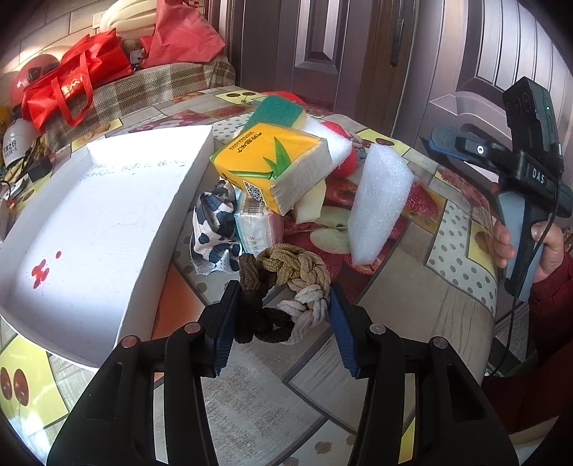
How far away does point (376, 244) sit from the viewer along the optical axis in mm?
154

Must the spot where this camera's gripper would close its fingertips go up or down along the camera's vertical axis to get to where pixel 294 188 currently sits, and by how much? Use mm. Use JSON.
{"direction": "up", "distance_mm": 62}

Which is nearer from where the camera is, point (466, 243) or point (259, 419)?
point (259, 419)

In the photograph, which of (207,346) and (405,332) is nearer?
(207,346)

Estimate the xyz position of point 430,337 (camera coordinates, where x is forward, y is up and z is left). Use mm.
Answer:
(131, -80, -115)

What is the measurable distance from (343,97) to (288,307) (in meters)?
0.770

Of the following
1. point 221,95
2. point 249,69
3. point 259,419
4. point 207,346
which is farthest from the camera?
point 249,69

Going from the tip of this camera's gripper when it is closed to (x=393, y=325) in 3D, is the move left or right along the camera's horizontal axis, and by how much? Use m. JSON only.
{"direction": "right", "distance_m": 0.082}

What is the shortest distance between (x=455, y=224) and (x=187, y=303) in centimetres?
31.3

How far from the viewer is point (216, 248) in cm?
15.0

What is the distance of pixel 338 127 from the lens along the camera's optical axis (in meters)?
0.232

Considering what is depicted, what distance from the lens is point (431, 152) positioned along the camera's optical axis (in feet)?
1.726

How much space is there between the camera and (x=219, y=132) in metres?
0.350

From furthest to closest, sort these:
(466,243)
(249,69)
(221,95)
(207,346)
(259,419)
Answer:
(249,69)
(221,95)
(466,243)
(259,419)
(207,346)

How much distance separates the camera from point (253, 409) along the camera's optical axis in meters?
0.099

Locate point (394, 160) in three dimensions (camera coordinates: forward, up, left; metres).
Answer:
(0.127, 0.049, -0.073)

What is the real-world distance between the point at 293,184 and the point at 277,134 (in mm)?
43

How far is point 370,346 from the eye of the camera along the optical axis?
0.233 feet

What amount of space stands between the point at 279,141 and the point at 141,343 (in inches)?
5.32

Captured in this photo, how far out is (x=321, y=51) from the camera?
58.9cm

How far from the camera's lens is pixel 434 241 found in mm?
204

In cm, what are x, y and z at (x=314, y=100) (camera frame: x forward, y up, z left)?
(73.9, 52.1, -12.0)

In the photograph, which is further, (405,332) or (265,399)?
(405,332)

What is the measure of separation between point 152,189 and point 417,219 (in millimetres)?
316

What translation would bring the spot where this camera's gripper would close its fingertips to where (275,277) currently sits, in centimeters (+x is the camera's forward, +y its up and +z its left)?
(-1.4, 1.2, 0.4)

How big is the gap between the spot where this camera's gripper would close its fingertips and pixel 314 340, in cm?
4.1

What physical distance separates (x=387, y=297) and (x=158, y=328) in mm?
173
